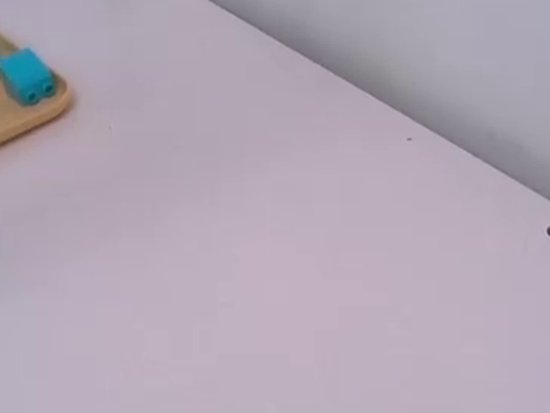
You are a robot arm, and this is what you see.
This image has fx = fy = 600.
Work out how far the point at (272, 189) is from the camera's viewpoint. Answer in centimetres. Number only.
42.2
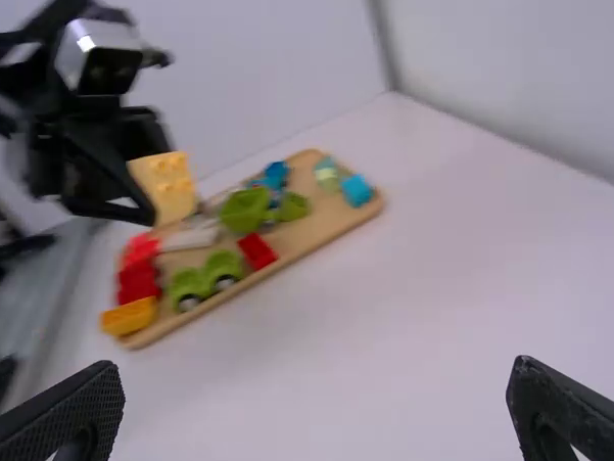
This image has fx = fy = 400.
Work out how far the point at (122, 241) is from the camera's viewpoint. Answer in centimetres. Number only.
71.6
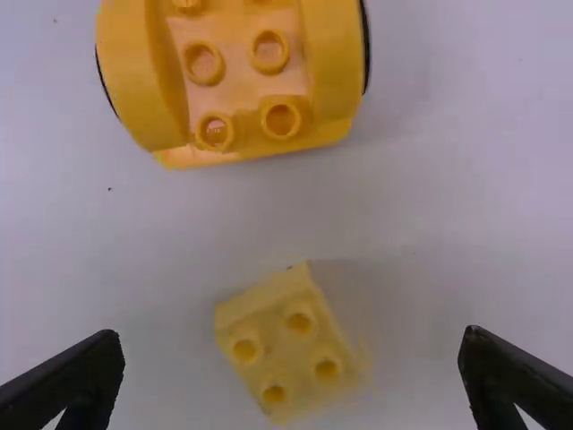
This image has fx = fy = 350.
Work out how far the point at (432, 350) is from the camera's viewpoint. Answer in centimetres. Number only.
12.3
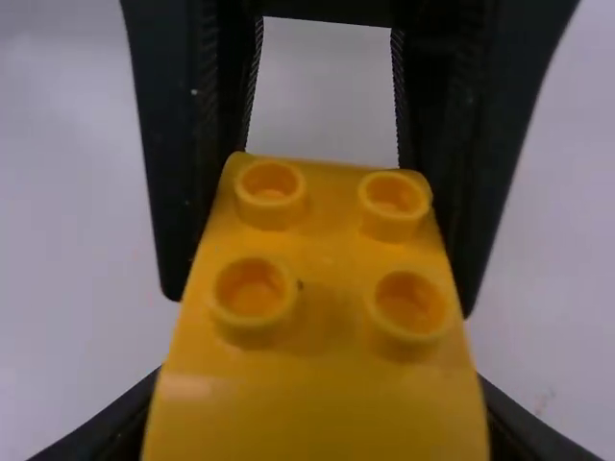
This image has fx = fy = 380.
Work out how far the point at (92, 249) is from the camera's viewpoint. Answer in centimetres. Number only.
13.1
